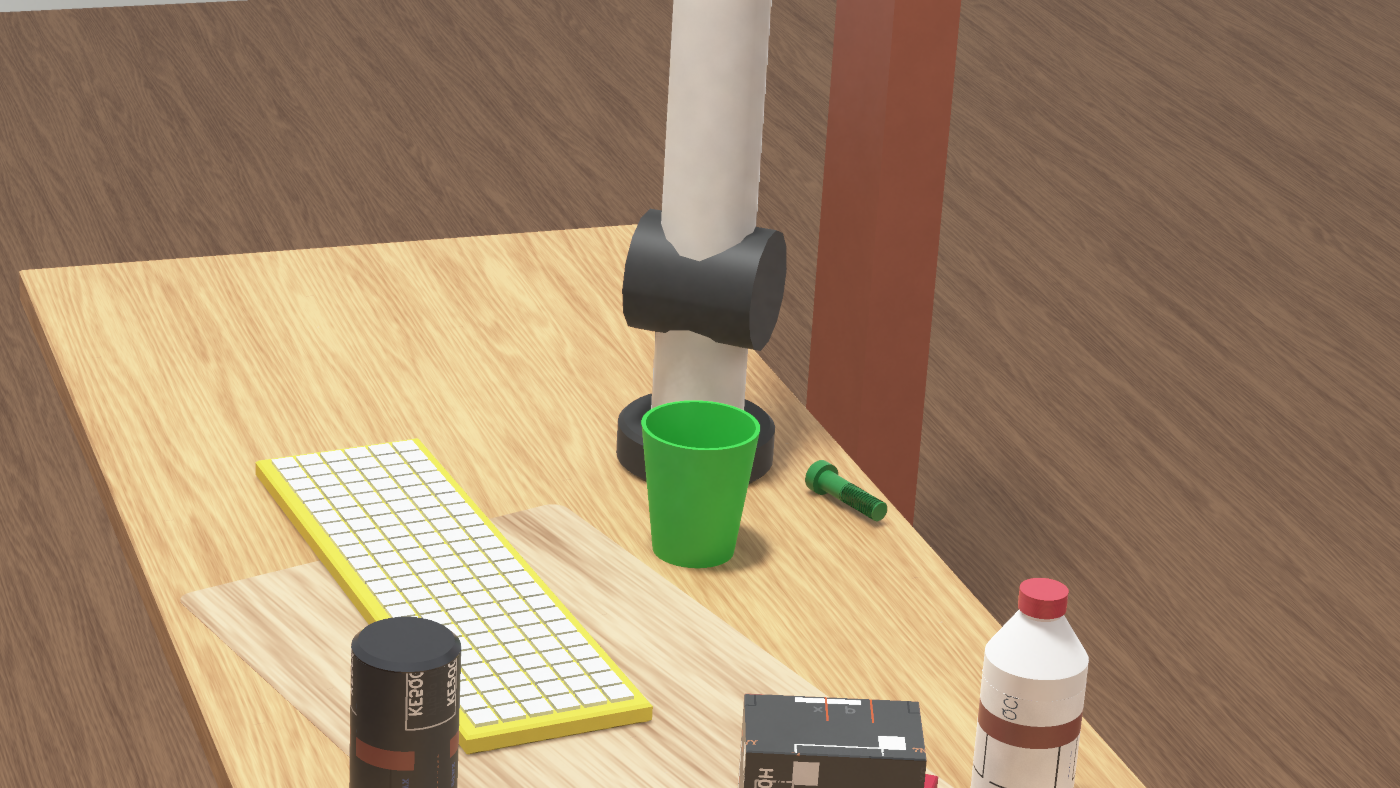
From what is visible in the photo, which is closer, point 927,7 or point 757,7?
point 757,7

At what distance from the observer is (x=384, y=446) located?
241.8cm

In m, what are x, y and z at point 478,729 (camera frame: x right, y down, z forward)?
(-0.141, 0.214, 2.046)

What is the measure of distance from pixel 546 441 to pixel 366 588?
12.11 inches

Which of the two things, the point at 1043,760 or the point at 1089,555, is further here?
the point at 1089,555

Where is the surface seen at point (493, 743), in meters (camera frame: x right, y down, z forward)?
(-0.132, 0.223, 2.047)

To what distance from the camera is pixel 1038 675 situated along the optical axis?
1960 millimetres

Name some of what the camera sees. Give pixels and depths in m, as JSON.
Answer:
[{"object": "bolt", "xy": [843, 490], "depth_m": 2.395}, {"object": "bottle", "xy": [1031, 695], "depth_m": 1.964}]

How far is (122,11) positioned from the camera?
6.38 metres

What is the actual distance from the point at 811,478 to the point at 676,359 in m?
0.14

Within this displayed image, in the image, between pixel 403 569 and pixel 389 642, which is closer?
pixel 389 642

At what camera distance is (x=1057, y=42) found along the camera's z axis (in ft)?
21.45

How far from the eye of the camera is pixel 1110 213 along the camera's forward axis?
5638 millimetres

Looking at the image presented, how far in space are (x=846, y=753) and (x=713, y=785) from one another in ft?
0.96

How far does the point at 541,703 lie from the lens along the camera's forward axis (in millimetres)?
2075

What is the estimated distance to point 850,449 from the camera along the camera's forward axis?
362.5 centimetres

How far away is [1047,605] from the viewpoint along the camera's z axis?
1.96 metres

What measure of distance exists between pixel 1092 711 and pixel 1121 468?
73.4 cm
